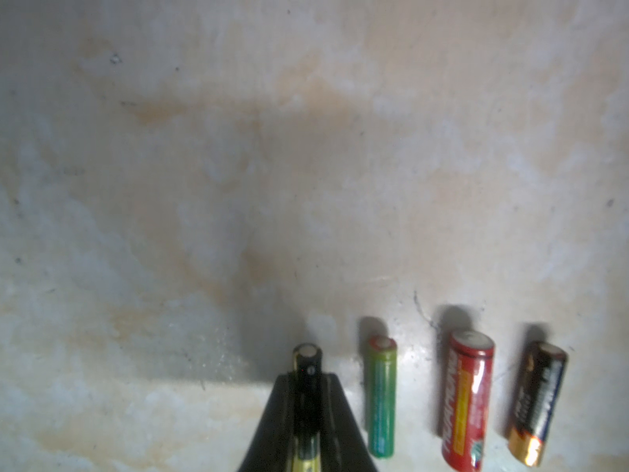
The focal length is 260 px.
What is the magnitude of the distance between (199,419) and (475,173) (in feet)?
0.444

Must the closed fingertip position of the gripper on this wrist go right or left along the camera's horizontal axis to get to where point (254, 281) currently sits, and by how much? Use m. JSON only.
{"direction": "left", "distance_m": 0.022}

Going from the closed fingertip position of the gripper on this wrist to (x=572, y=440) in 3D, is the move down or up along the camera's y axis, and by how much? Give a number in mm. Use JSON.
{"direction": "down", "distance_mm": 27}

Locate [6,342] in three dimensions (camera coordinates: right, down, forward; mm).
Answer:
(-120, 39, 102)

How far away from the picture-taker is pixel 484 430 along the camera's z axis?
0.094 metres

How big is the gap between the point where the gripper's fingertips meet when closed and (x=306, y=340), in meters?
0.015

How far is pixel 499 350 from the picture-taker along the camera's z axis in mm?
100

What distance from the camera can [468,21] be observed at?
81 mm

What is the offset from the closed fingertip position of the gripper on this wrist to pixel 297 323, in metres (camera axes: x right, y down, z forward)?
(-0.006, -0.020, 0.004)

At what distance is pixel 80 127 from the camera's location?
8.8 centimetres

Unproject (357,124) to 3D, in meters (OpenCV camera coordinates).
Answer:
(0.014, -0.034, 0.086)

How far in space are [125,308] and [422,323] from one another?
0.111m

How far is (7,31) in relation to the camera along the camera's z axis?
8.3 centimetres

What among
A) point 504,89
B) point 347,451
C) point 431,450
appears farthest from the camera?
point 431,450

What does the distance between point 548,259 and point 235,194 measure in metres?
0.112

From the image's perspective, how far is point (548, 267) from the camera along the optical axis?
0.094m

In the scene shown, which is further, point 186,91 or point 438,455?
point 438,455

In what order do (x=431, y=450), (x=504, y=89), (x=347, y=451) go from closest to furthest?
(x=347, y=451)
(x=504, y=89)
(x=431, y=450)

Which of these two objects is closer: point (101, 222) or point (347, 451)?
point (347, 451)

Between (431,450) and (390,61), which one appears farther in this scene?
(431,450)

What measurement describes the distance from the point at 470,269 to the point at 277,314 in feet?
0.234

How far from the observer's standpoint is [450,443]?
0.096 m

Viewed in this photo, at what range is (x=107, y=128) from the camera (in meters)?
0.088

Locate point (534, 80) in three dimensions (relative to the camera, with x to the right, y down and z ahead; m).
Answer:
(0.069, -0.046, 0.083)

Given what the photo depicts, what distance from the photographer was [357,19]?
0.267ft

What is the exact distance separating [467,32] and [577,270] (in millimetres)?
85

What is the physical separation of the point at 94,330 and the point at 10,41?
95 mm
